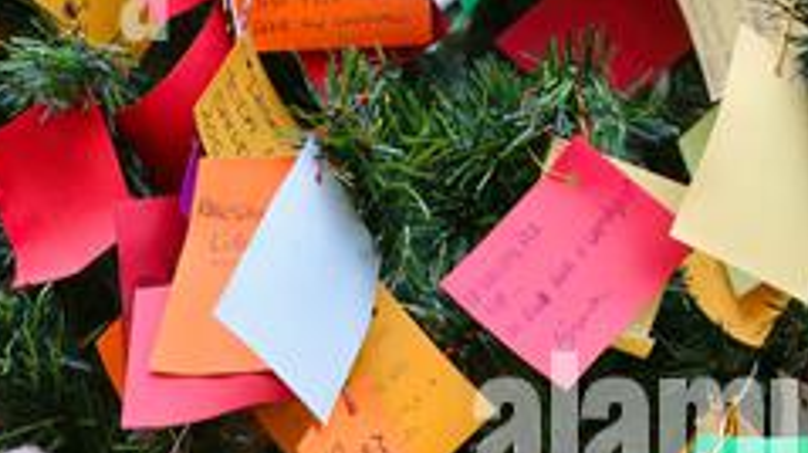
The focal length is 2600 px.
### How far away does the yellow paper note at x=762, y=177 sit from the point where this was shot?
38.0 inches.

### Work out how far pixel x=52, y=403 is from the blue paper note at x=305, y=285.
5.3 inches.

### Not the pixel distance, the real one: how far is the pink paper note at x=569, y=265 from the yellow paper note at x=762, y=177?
3.1 inches.

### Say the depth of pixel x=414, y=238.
38.2 inches.

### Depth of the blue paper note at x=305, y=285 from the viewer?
37.2 inches.

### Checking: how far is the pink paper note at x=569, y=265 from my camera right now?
37.9 inches.

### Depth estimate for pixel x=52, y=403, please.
40.0 inches.

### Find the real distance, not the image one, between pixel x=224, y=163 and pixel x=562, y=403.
6.0 inches.

